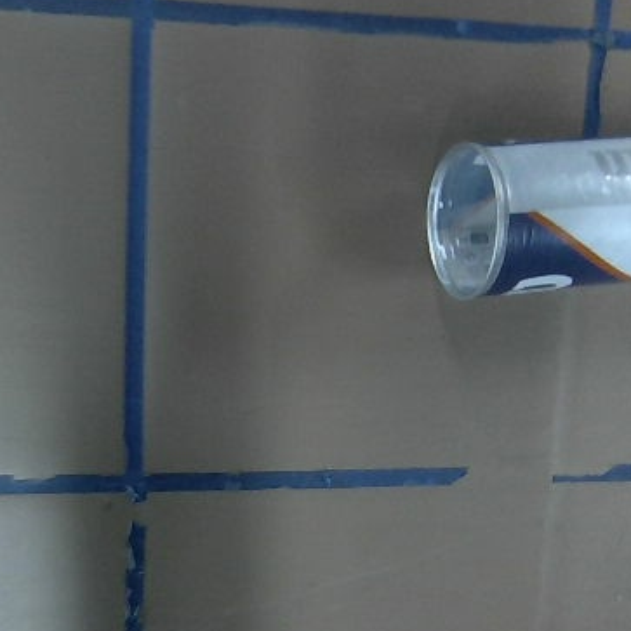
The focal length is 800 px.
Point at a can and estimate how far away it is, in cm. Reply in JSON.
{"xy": [525, 218], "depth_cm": 34.5}
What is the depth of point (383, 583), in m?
0.440
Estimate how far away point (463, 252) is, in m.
0.391
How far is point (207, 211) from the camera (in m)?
0.392
